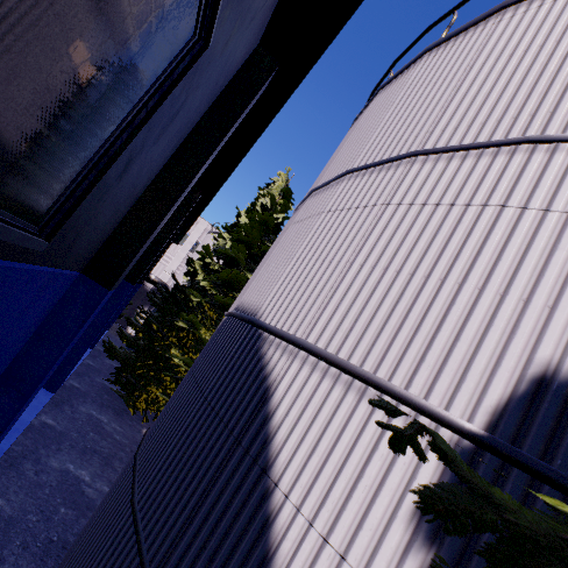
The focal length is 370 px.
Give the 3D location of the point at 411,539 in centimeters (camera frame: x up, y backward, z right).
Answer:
(-192, -287, 95)

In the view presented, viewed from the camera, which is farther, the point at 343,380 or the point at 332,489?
the point at 343,380

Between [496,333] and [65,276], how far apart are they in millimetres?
4987

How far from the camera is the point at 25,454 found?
385 inches

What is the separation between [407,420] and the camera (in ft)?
10.8

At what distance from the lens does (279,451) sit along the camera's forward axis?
3.95 metres

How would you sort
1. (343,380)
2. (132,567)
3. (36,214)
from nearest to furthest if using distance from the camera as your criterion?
(36,214)
(343,380)
(132,567)

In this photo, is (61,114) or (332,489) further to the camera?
(332,489)

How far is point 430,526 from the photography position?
9.34 feet

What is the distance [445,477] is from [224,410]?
2.93 metres

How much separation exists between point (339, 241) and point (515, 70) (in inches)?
123

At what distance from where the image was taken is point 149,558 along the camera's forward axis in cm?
435

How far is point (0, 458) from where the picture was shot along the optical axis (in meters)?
9.07

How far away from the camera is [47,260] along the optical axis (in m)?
3.57

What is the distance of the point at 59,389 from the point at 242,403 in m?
13.7

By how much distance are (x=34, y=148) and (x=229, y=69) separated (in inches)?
168

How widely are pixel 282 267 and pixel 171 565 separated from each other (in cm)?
424

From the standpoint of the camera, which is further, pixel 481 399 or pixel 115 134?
pixel 115 134

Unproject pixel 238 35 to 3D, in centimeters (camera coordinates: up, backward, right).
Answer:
(315, -464, -59)

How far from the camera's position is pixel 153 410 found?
1802 cm

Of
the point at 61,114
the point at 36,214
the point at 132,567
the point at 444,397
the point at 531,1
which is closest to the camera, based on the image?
the point at 61,114

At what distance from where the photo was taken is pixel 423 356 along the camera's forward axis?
352 centimetres

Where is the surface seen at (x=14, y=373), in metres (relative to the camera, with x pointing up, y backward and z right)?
(-1.28, -5.30, -3.90)
